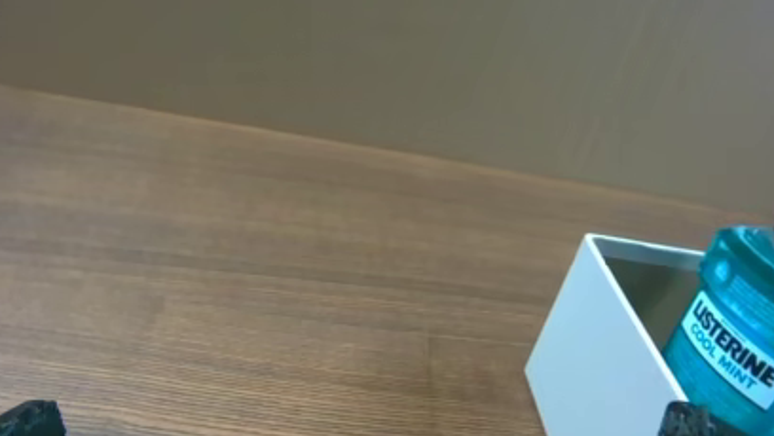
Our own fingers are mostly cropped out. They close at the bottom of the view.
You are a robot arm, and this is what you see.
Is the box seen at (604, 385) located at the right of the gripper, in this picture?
yep
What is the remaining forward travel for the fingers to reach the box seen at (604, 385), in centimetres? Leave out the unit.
14.6
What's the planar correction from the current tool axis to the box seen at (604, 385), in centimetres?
11.0 right; 12.1 down
